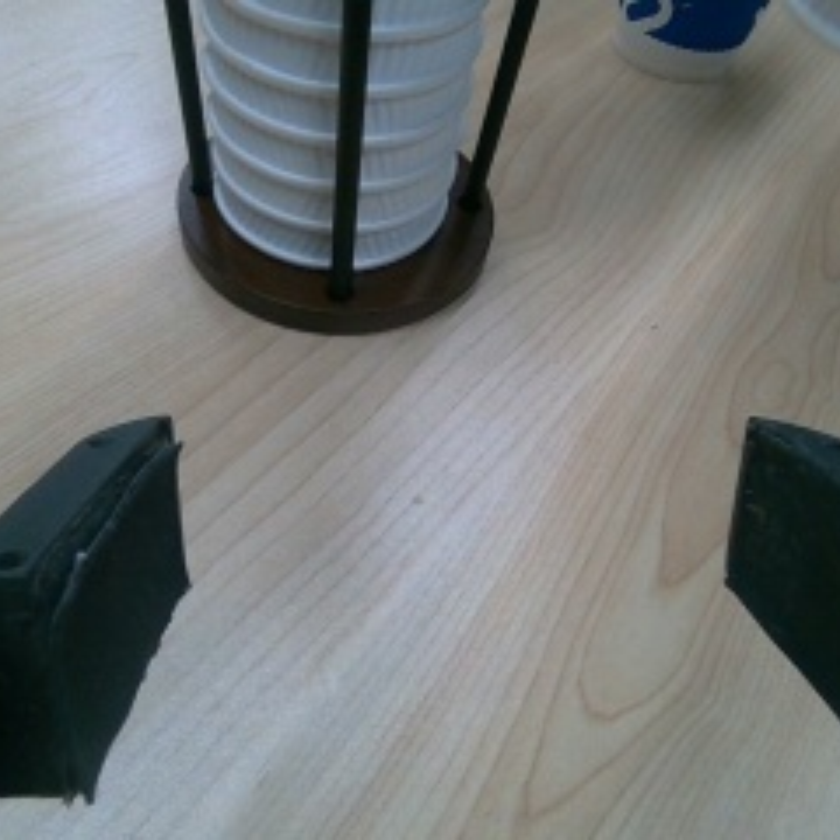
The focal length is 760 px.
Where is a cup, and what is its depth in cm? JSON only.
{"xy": [701, 43], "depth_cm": 33.7}
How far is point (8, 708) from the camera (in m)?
0.068
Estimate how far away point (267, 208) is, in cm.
22.4
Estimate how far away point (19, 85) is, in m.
0.294
